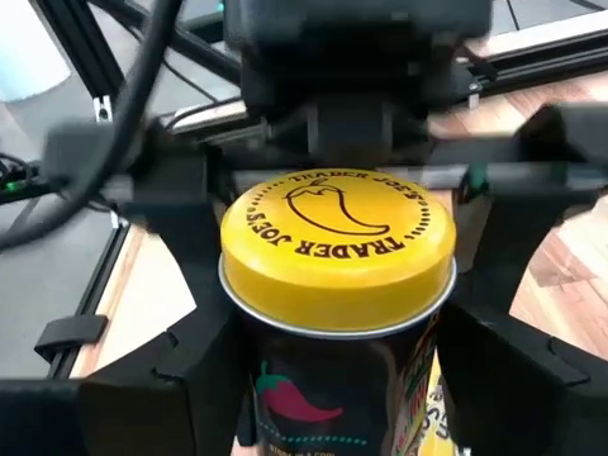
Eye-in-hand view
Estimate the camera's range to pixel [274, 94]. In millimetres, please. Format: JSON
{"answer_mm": 110}
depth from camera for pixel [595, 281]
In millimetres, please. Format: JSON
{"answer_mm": 286}
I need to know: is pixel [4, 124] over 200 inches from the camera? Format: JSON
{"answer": false}
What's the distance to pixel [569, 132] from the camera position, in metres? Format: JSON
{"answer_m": 0.105}
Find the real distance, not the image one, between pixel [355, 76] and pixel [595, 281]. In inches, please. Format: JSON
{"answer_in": 10.8}
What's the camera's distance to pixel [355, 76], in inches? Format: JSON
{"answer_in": 4.1}
